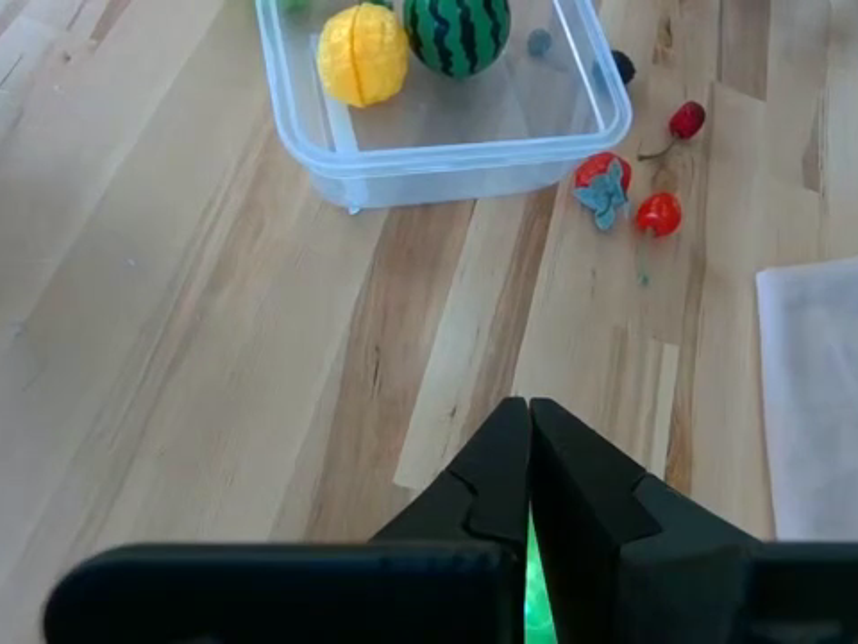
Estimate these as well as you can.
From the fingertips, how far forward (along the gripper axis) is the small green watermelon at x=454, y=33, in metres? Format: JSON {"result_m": 0.236}
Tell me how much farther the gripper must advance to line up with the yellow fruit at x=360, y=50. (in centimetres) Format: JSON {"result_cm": 23.9}
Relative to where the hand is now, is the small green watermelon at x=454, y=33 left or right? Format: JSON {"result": "left"}
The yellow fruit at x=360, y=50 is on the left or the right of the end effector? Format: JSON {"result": "left"}
